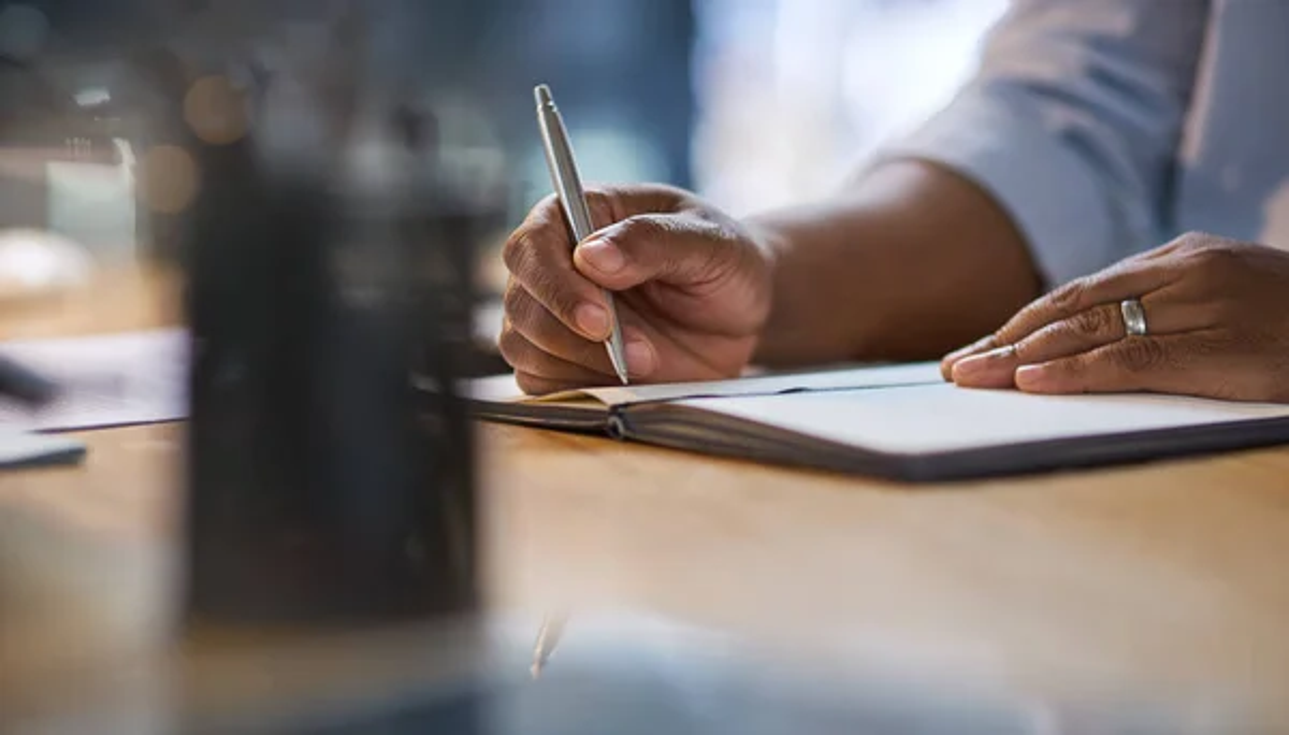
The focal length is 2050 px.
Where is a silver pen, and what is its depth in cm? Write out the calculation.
Pixel: (574, 207)
Edges: (540, 87), (626, 383)
Span in the image = √((626 − 540)² + (383 − 87)²) = 308 px
Real span ≈ 12.9 cm
Distance = focal length × real span / span in the image = 2050 × 12.9 / 308 = 85.9 cm
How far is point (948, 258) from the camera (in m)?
1.10
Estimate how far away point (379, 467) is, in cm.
53.6
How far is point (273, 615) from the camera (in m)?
0.52
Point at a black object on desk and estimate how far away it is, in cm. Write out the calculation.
Pixel: (327, 383)
Edges: (323, 69), (331, 624)
Span in the image = √((331 − 323)² + (624 − 69)²) = 555 px
Real span ≈ 14.3 cm
Distance = focal length × real span / span in the image = 2050 × 14.3 / 555 = 52.8 cm
